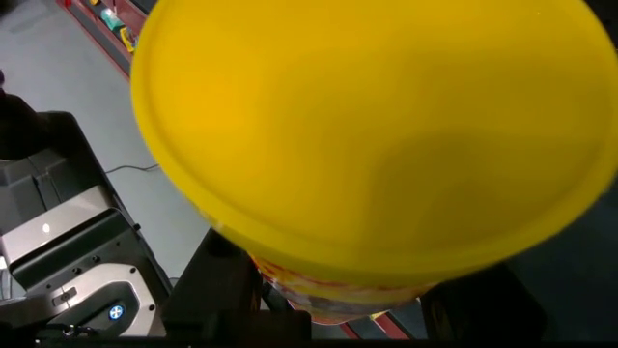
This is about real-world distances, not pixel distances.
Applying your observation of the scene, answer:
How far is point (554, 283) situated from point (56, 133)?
2.197ft

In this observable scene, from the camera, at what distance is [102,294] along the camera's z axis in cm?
40.9

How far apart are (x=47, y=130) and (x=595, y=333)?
27.64 inches

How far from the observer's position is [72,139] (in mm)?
514

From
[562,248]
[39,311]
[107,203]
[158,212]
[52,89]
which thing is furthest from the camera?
[52,89]

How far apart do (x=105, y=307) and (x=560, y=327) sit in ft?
1.569

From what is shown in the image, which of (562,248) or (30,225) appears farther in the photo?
(30,225)

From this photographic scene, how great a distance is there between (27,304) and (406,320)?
0.572 m

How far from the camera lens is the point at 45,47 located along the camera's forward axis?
1940mm

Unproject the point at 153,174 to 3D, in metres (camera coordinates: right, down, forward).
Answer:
(-0.693, -0.002, 1.424)

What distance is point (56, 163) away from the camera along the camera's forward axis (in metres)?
0.489

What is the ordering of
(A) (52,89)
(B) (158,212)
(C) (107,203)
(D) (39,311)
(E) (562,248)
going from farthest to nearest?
1. (A) (52,89)
2. (B) (158,212)
3. (C) (107,203)
4. (D) (39,311)
5. (E) (562,248)

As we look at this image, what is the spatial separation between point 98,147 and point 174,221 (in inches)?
24.31

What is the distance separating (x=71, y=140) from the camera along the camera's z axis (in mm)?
512

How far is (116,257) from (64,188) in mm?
136

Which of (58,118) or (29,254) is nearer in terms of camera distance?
(29,254)

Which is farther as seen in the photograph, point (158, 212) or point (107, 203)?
point (158, 212)

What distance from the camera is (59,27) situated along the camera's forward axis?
6.563 feet

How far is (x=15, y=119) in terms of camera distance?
461mm

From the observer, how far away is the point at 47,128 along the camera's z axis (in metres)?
0.512

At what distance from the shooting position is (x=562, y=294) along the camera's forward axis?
22.6cm

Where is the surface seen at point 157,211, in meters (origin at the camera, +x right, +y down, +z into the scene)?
(-0.634, 0.153, 1.346)

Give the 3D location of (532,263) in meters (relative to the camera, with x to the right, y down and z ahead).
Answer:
(0.169, 0.066, 0.239)
